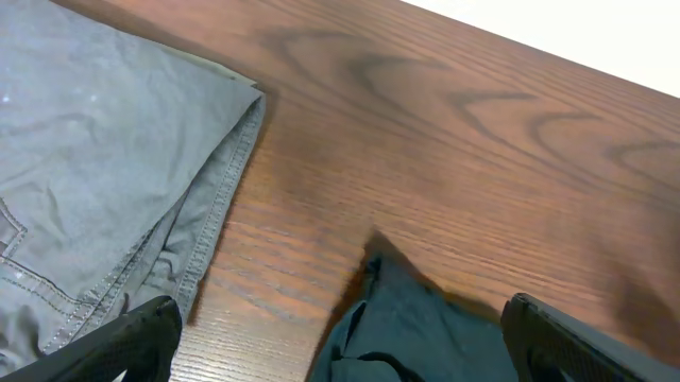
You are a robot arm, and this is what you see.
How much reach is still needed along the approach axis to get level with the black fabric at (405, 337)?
That'd be 5.6 in.
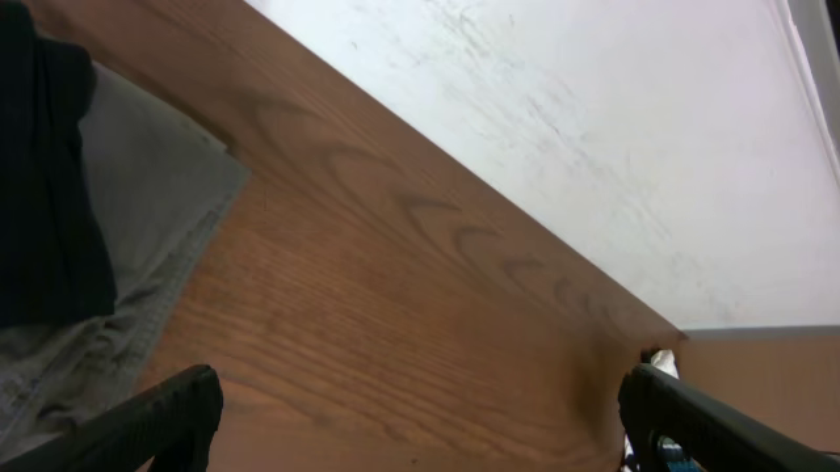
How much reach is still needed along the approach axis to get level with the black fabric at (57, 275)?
That'd be 4.9 in.
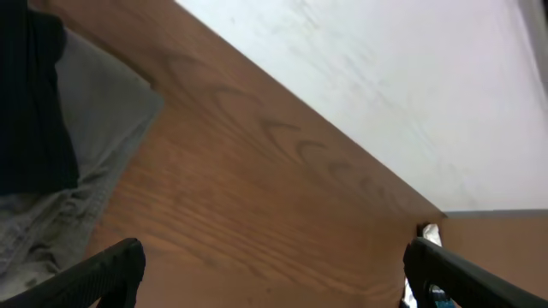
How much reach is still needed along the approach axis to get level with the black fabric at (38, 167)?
That'd be 5.2 in.
